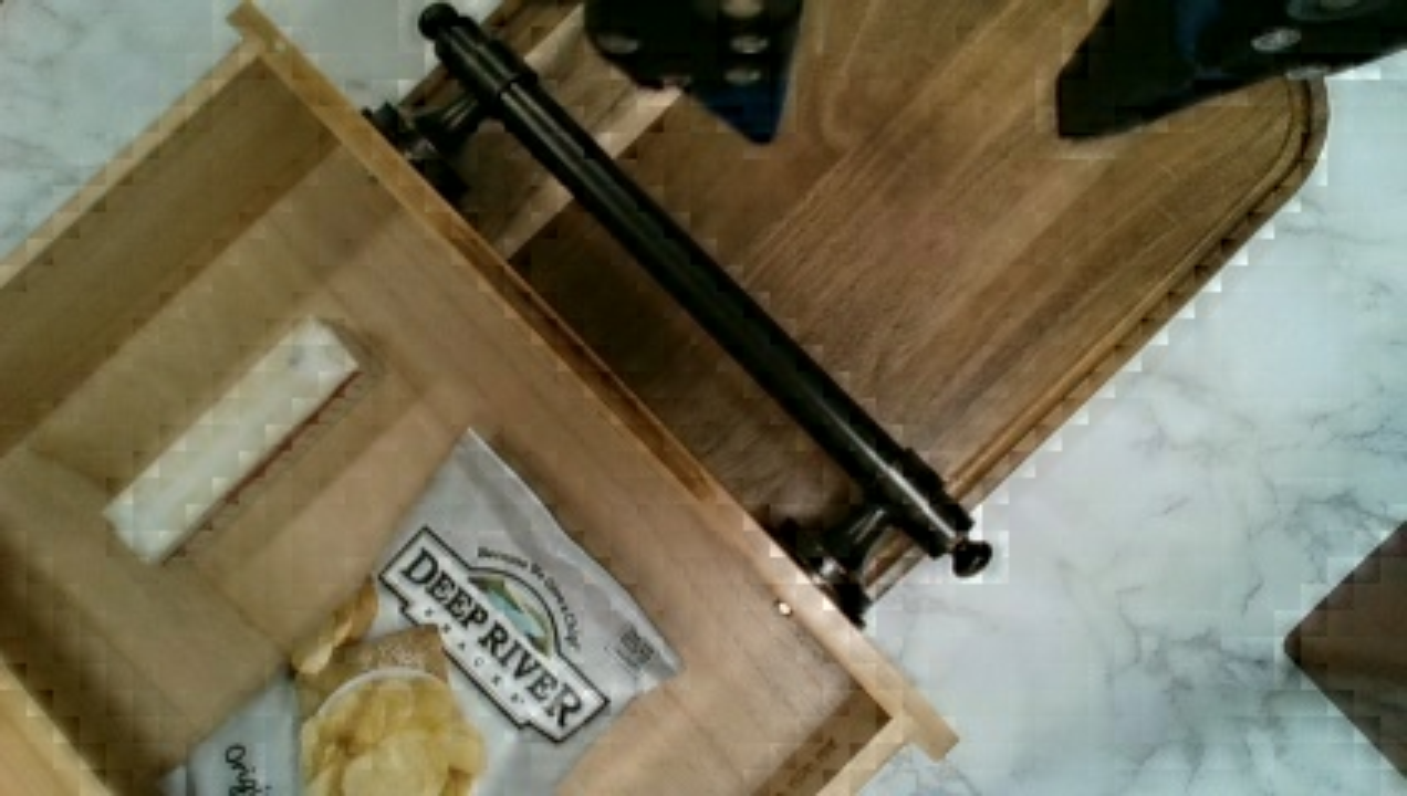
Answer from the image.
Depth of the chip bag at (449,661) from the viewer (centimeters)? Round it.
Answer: 39
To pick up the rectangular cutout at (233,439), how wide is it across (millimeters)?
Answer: 30
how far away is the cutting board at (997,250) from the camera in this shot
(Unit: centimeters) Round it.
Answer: 45
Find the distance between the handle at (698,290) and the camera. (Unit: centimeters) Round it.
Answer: 38
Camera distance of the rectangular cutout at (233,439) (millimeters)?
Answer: 407
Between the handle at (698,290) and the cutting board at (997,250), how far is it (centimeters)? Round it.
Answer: 15
